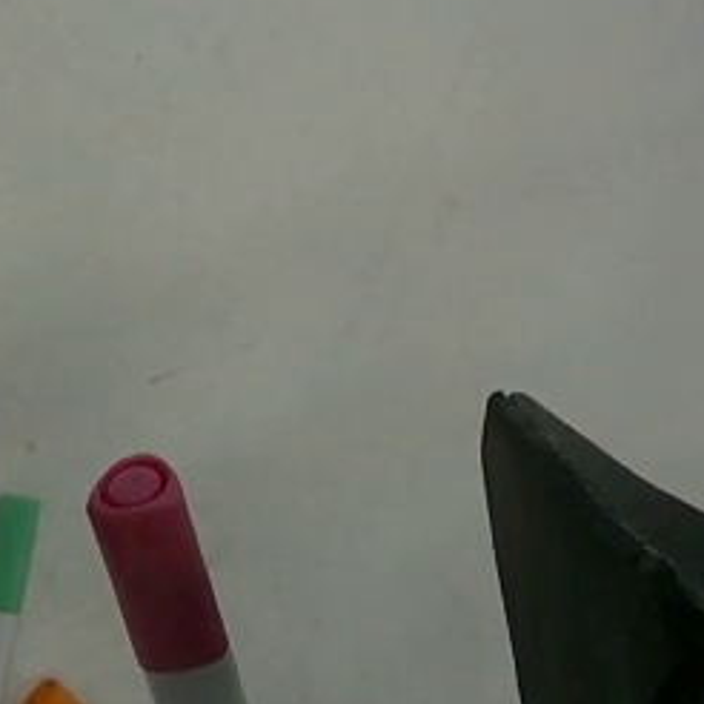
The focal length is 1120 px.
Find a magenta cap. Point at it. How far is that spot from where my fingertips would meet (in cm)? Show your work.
Where the fingertips would meet: at (247, 422), depth ≈ 14.8 cm
Magenta cap: at (150, 550), depth ≈ 14.3 cm
Forward = object depth − fingertip depth = 14.3 − 14.8 = -0.5 cm
Right of the fingertips ≈ -1.2 cm
Down from the fingertips ≈ 1.6 cm
Distance = √(forward² + right² + down²) = √((-0.5)² + (-1.2)² + 1.6²) = 2.1 cm
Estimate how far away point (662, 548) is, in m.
0.09
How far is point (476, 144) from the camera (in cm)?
45.9
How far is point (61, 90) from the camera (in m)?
0.34
